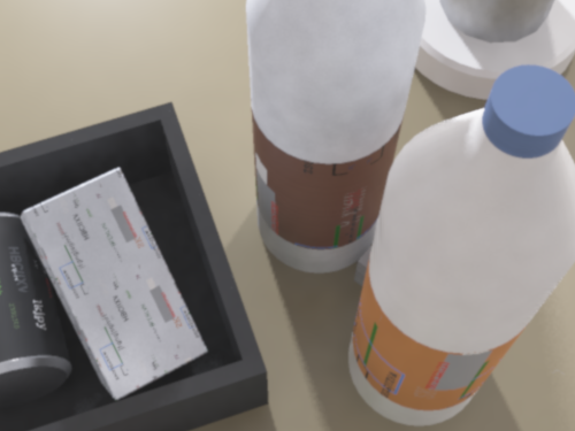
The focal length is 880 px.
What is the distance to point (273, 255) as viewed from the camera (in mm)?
627

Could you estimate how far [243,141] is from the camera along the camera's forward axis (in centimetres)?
66.9

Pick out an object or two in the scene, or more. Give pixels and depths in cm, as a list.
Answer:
- box (114, 283): 50.7 cm
- bottle (468, 247): 35.5 cm

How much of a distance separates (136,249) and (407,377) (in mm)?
172

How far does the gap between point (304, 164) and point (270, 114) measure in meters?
0.04

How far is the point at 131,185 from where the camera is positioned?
648 mm

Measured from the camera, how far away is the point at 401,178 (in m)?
0.38

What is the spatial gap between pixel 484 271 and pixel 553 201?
39 mm

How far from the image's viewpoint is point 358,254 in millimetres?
616

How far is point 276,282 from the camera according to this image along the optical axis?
618 millimetres

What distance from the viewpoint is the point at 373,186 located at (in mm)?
528

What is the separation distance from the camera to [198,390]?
507 millimetres

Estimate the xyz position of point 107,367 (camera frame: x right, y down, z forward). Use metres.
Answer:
(-0.104, 0.088, 0.504)

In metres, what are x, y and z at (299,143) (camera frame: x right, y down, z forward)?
(0.006, -0.039, 0.469)

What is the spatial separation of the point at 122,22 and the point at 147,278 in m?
0.29
